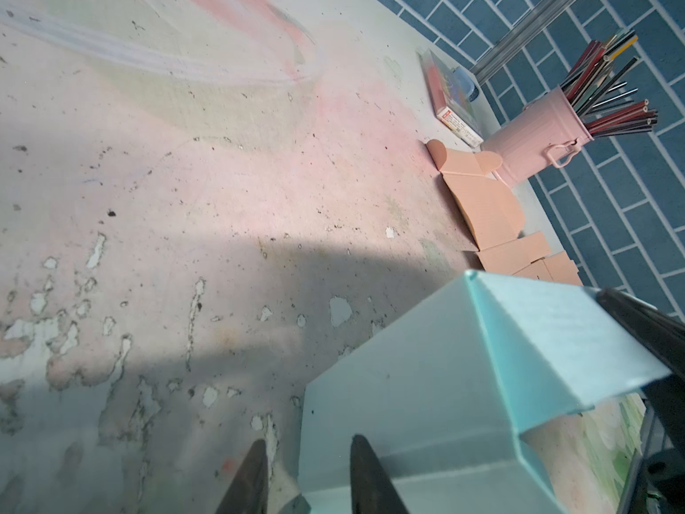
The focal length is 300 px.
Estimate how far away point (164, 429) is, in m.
0.122
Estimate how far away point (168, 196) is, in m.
0.160
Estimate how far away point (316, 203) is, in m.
0.224
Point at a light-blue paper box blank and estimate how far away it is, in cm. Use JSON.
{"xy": [509, 352], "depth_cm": 7.5}
